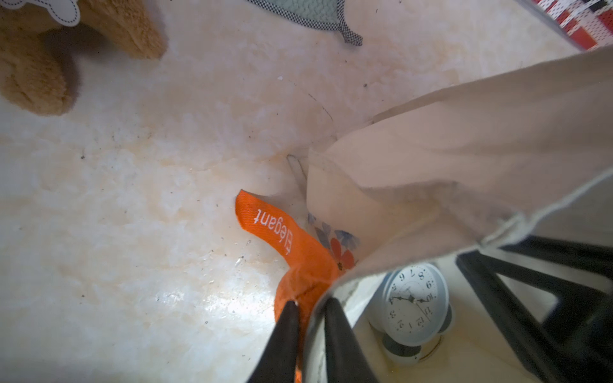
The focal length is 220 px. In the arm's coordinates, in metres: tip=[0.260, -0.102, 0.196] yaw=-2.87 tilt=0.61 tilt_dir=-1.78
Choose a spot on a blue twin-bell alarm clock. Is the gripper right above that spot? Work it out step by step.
Blue twin-bell alarm clock: pixel (409, 311)
Where the gripper would land: (310, 310)
Offset right in the image ≈ 0.182 m
Offset up in the image ≈ -0.090 m
Image right, in the arm's axes = (cos(yaw), sin(yaw)) = (cos(-2.87), sin(-2.87)) = (-0.963, -0.268)
Image up, in the arm's axes = (-sin(yaw), cos(yaw)) = (0.268, -0.963)
Move = offset right × image right + offset up × image up = 0.182 × (-0.963, -0.268) + (-0.090) × (0.268, -0.963) = (-0.199, 0.038) m
Goal = tip + move = (0.260, -0.102) + (-0.199, 0.038) = (0.061, -0.064) m
Length of the move = √((-0.199)² + 0.038²) = 0.203 m
Lined up (within 0.02 m)? 0.203 ≥ 0.02, so no
